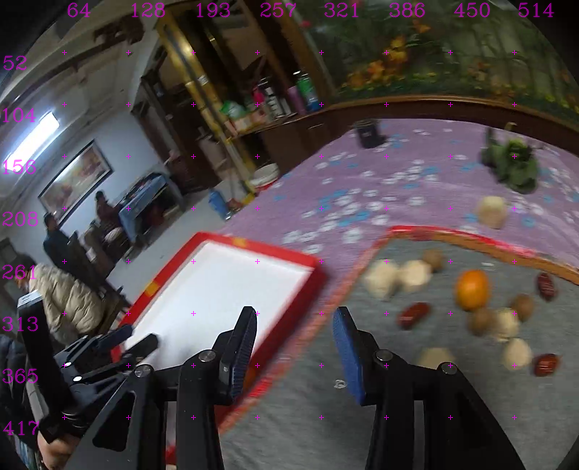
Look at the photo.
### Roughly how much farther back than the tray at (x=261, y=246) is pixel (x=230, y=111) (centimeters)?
134.9

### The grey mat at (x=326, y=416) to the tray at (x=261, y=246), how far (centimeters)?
21.0

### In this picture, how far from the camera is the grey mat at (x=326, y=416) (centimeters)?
13.7

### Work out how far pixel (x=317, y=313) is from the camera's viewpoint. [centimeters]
21.0

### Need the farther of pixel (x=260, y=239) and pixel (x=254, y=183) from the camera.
pixel (x=254, y=183)

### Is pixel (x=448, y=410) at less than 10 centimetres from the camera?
yes

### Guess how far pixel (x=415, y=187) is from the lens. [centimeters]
29.2

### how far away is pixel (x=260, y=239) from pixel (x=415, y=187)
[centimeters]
25.9

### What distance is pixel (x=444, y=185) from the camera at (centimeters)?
26.7

